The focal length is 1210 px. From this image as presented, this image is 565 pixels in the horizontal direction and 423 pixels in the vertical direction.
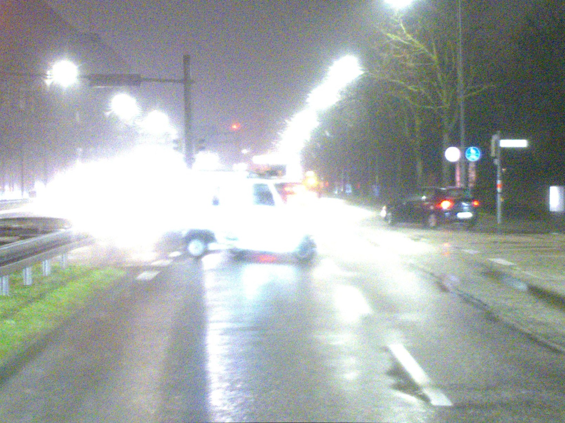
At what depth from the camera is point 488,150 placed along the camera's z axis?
5257 cm

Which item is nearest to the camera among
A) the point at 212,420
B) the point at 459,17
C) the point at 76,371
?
the point at 212,420

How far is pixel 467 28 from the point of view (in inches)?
2195

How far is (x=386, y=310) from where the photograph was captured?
1488 cm

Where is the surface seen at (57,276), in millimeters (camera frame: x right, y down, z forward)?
(-3019, 860, 16219)

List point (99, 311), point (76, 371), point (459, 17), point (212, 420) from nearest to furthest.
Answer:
1. point (212, 420)
2. point (76, 371)
3. point (99, 311)
4. point (459, 17)

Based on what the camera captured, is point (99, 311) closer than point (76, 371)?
No

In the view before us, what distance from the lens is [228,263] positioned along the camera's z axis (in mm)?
23673

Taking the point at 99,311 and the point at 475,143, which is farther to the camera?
the point at 475,143

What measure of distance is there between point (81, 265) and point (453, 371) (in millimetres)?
9243

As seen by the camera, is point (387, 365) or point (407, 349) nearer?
point (387, 365)

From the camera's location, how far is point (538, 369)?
10.3m

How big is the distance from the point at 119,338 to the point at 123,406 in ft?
12.3

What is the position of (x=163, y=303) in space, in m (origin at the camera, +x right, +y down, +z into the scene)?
(-1.54, 1.18, 15.64)

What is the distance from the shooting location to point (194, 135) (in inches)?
1788

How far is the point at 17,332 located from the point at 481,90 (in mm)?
47699

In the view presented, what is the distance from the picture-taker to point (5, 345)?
33.1ft

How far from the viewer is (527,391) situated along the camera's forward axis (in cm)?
929

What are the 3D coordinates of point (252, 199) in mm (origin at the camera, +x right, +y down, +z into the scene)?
(-580, -229, 23475)

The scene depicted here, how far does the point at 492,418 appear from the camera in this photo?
8033 mm

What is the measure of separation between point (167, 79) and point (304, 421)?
126ft

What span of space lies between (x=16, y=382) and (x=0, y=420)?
58.6 inches

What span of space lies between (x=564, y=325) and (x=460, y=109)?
40.1m
